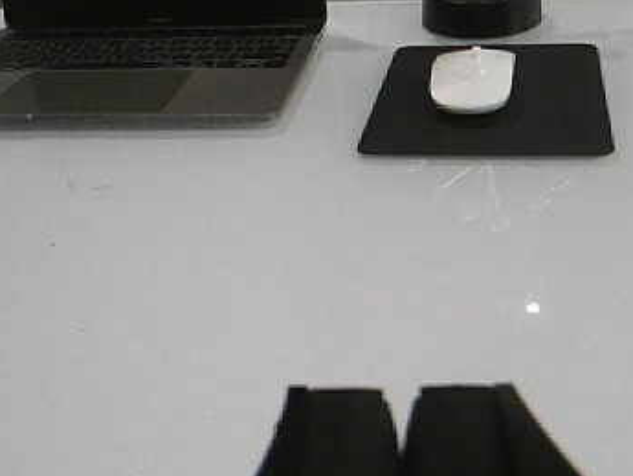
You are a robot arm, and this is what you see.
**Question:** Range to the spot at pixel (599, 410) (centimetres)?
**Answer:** 35.7

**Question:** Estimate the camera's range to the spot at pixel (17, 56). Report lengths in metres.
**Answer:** 0.782

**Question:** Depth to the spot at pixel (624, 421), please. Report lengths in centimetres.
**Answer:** 34.9

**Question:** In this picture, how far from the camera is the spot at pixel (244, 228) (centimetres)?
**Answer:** 51.1

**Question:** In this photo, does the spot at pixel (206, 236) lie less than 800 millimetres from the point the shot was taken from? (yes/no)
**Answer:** Yes.

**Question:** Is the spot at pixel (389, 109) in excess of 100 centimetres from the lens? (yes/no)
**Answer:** No.

